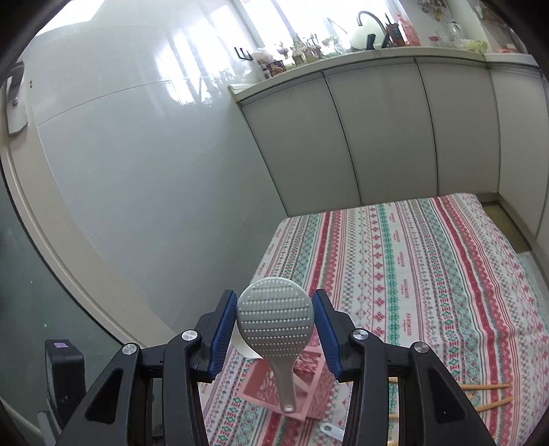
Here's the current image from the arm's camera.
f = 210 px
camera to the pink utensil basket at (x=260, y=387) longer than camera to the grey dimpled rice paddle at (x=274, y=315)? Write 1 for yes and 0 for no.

1

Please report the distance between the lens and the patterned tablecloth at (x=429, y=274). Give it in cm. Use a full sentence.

In camera coordinates, the patterned tablecloth at (x=429, y=274) has a depth of 30.4 cm.

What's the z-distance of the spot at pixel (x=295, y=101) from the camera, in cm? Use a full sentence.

From the lens, the spot at pixel (x=295, y=101) is about 74.6 cm away.

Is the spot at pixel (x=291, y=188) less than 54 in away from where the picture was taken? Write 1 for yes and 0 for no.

1

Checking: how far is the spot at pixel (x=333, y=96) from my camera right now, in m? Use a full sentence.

From the viewpoint of this photo, the spot at pixel (x=333, y=96) is 0.686 m away.

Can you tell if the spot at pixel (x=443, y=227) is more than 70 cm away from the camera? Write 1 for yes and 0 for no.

0

